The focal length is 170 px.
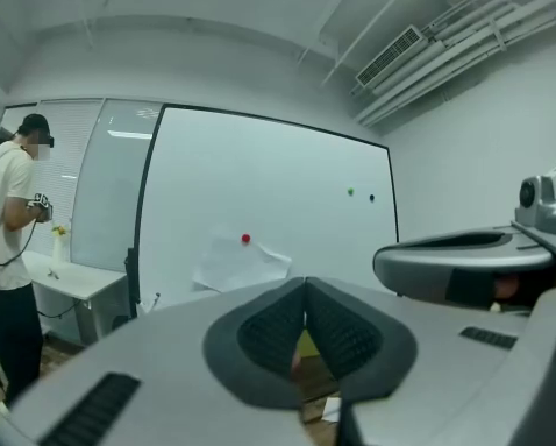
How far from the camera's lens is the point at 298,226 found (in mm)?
684

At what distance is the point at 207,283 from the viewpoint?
0.59m

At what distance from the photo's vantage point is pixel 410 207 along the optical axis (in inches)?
71.06

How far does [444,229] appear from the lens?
1.39 m

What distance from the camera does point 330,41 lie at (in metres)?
1.29

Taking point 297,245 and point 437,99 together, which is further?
point 437,99

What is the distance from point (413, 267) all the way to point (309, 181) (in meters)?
0.67

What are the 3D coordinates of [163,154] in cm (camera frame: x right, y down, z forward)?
(-42.9, -23.6, 56.7)

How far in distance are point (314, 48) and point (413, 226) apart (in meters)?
2.49

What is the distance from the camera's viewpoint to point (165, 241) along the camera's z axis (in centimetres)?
56.7

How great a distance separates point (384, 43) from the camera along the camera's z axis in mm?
1128

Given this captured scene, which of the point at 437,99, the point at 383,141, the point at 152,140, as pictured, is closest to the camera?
the point at 152,140

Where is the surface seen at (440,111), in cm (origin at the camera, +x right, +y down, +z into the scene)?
(184.8, -123.5, 123.9)

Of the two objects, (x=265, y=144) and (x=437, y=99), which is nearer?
(x=265, y=144)

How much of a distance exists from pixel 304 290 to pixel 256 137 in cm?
67.9

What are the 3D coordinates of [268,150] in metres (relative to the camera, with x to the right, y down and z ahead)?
(-0.045, -0.288, 0.668)

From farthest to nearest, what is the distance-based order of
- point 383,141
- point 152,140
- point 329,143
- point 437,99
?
point 383,141
point 437,99
point 329,143
point 152,140

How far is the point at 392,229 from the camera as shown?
815 millimetres

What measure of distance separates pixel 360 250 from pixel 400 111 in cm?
234.7

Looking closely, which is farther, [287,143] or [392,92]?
[392,92]

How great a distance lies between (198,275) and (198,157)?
0.41m

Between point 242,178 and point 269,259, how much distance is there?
1.021 ft

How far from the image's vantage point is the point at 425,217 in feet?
5.29
